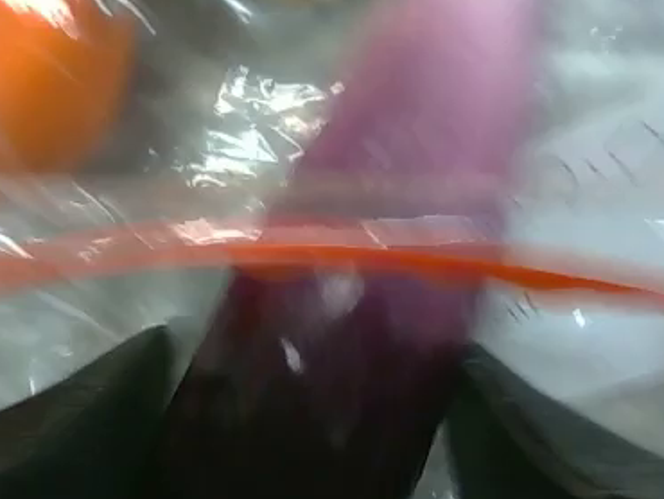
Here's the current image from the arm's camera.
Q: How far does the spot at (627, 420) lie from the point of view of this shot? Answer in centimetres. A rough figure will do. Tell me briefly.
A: The camera sees the spot at (627, 420) at a depth of 15 cm.
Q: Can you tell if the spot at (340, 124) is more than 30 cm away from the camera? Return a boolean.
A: False
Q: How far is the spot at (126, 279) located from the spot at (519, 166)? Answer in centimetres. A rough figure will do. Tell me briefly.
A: Going straight from the spot at (126, 279) to the spot at (519, 166) covers 9 cm.
